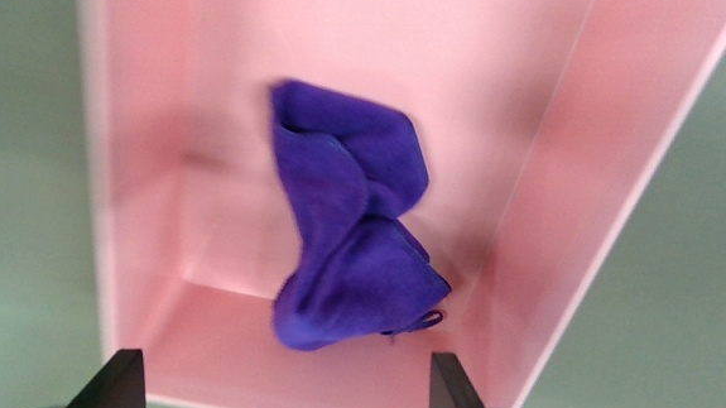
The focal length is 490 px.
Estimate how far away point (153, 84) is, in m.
0.255
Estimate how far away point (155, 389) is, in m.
0.301
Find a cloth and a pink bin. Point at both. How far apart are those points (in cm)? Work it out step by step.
Cloth: pixel (354, 246), depth ≈ 30.6 cm
Pink bin: pixel (549, 133), depth ≈ 29.4 cm
Offset in the image plane ≈ 13.7 cm
Depth offset = 30.6 - 29.4 = 1.2 cm
Distance = sqrt(offset in the image plane^2 + depth offset^2) = sqrt(13.7^2 + 1.2^2) = 13.8 cm
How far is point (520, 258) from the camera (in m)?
0.304
